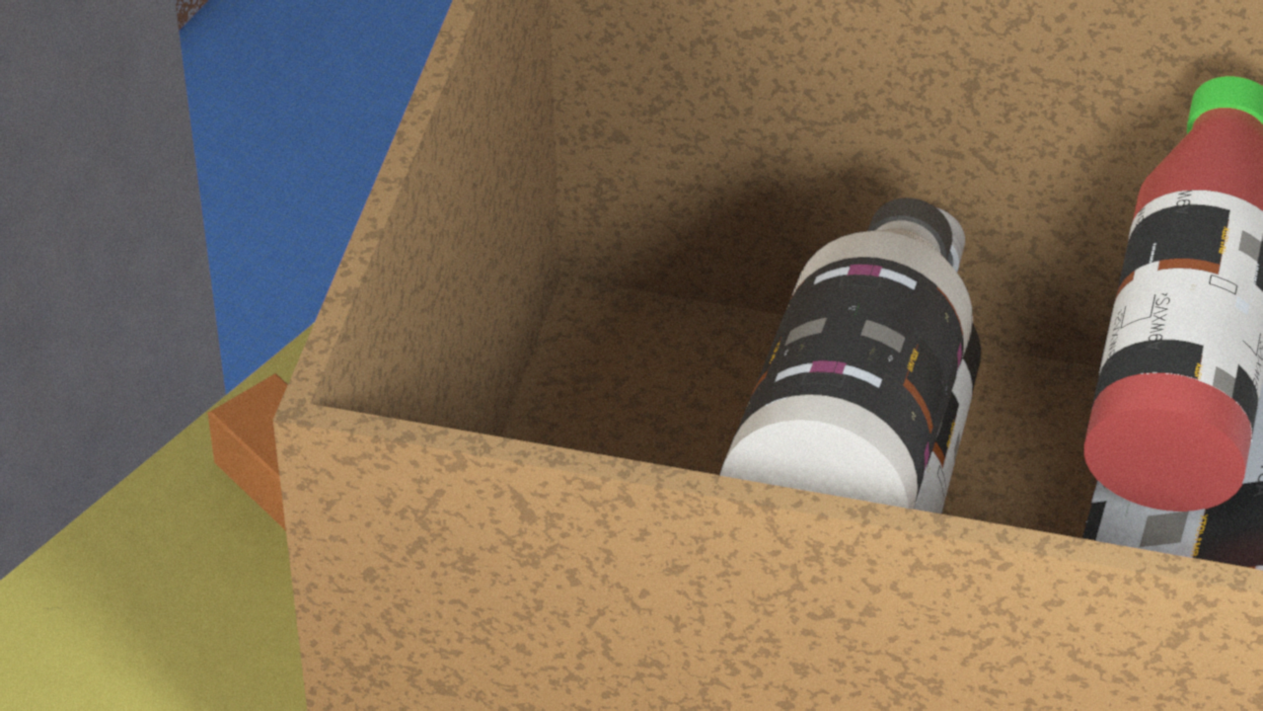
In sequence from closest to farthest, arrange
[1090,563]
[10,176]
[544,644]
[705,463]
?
1. [1090,563]
2. [544,644]
3. [705,463]
4. [10,176]

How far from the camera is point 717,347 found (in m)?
1.528

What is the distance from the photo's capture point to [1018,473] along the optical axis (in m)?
1.479

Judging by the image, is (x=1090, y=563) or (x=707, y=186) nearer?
(x=1090, y=563)

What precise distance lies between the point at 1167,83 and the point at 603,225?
243 millimetres

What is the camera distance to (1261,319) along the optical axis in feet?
4.222

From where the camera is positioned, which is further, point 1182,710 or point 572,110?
point 572,110

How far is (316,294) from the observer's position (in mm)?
2875

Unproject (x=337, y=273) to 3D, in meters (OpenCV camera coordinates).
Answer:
(-0.094, -0.026, 1.251)

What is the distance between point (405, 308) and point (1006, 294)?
0.957 feet

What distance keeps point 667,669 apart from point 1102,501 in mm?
180

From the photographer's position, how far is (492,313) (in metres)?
1.445

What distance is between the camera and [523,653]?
1.258 meters

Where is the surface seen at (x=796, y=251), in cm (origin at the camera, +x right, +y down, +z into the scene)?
(6.4, -4.0, 151.3)

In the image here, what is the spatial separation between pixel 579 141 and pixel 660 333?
0.087 m

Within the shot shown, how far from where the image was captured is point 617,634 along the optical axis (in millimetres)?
1239

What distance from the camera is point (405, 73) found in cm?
304.3
